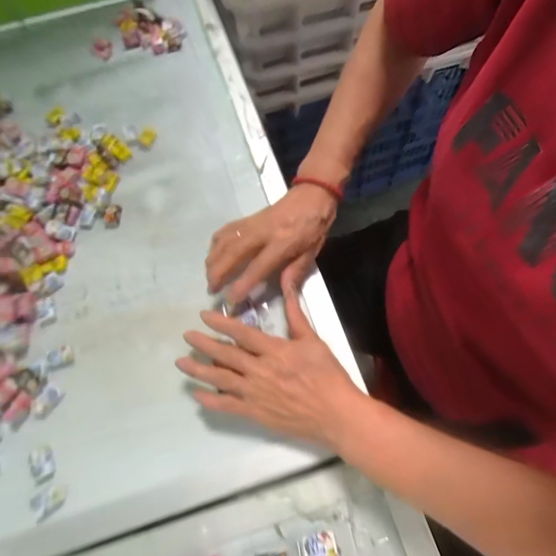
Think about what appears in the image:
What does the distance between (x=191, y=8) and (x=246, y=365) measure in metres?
0.69

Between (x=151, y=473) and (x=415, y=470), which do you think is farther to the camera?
(x=151, y=473)

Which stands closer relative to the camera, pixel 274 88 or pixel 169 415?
pixel 169 415

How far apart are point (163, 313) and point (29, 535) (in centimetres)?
21.3

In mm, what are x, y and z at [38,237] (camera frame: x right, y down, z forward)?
(-269, -46, 397)

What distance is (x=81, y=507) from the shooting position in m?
0.30

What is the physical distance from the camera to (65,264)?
0.40 meters

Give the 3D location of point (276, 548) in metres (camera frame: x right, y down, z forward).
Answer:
(-0.001, 0.216, 0.282)

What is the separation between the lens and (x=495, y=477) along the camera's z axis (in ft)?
0.74

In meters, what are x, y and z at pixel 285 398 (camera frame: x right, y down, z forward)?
(0.006, 0.097, 0.287)

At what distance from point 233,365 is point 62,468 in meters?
0.18

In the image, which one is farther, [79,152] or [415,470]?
[79,152]

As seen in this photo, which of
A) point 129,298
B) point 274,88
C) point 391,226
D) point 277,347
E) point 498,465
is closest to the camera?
point 498,465

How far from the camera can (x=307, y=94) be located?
0.75 m

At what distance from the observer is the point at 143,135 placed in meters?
0.47

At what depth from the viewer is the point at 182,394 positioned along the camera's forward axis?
334 millimetres

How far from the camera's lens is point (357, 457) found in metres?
0.26

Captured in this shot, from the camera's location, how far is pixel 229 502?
0.988 ft

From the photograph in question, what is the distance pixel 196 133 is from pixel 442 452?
44.3cm

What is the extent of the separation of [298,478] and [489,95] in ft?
1.02

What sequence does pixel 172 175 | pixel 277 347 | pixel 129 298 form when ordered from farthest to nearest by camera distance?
pixel 172 175 > pixel 129 298 > pixel 277 347

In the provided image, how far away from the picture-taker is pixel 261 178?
42.5 cm

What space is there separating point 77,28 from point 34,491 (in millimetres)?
668
